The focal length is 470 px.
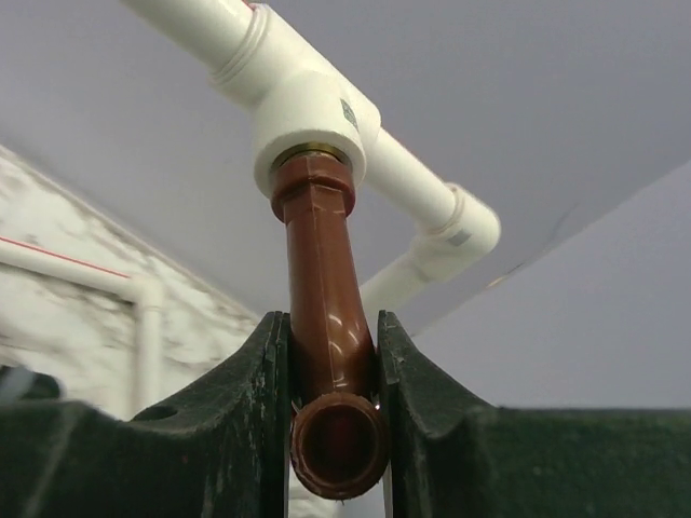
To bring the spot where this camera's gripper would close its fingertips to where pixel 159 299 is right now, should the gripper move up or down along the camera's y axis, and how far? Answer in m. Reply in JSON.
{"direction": "down", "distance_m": 0.027}

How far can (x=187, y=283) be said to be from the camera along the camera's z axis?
62.8 centimetres

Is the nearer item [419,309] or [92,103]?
[92,103]

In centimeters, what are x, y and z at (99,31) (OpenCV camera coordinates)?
(-24.2, -22.4, 46.2)

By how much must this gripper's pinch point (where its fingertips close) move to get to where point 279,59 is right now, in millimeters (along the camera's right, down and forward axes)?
(-20, -87, 10)

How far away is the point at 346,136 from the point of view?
149 millimetres

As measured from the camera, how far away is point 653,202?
1.837 ft

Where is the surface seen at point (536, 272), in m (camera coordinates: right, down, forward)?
(0.261, 0.019, 0.635)

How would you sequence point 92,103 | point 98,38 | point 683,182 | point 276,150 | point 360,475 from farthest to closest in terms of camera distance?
point 683,182, point 92,103, point 98,38, point 276,150, point 360,475

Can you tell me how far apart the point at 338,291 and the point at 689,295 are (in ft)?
1.636

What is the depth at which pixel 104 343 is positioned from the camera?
1.590 feet

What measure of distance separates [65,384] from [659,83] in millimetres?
671

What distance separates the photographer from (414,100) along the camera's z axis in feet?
1.658

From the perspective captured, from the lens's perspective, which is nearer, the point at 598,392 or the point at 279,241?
the point at 598,392

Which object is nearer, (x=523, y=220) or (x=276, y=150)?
(x=276, y=150)

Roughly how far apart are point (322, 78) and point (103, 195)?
49.8 cm

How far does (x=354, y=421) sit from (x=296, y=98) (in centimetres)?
10.4

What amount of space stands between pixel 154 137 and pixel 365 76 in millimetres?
244

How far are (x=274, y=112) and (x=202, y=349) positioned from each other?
18.98 inches

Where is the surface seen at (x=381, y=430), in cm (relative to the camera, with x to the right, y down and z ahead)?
(0.8, 3.7, 10.2)

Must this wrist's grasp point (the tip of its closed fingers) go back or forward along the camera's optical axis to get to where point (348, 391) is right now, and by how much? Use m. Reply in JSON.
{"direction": "back", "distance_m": 0.037}

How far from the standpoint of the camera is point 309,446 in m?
0.102

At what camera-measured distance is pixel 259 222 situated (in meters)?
0.594

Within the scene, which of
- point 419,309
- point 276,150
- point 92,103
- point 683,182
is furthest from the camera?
point 419,309

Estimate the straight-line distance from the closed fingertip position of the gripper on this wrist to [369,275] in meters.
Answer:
0.508

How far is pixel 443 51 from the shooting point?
0.474 meters

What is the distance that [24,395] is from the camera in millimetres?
368
